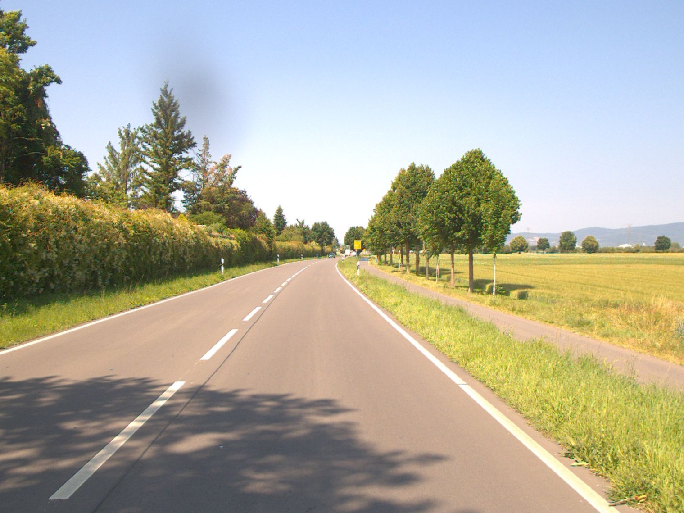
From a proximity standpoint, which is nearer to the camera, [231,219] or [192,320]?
[192,320]

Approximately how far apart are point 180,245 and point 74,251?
15.9m

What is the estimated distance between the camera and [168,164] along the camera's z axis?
66937 mm

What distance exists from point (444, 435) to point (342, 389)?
2.11 metres

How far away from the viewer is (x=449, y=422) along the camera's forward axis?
678 centimetres

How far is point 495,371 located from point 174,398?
3847 millimetres

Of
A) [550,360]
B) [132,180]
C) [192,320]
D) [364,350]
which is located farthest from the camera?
[132,180]

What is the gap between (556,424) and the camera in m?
6.50

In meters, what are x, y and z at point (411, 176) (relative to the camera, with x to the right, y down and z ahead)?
(7.21, -7.96, 75.91)

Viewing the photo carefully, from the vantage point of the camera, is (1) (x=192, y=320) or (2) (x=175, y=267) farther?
(2) (x=175, y=267)

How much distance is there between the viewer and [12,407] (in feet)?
23.9

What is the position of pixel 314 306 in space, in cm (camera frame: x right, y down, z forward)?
(-79, 137, 2082)

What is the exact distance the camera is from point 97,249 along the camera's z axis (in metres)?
23.8

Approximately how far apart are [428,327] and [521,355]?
4230mm

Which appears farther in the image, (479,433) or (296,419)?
(296,419)

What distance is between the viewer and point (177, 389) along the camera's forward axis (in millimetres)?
8059

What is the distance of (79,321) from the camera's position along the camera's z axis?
15.7m

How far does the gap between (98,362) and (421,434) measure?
5641 mm

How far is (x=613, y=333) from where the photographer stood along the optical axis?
1987 centimetres

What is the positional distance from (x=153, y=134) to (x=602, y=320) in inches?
2069

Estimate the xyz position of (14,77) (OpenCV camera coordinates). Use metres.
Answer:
(-13.49, -7.01, 29.60)

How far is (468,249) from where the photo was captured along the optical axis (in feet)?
147

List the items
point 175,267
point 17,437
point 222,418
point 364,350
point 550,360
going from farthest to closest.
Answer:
point 175,267
point 364,350
point 550,360
point 222,418
point 17,437
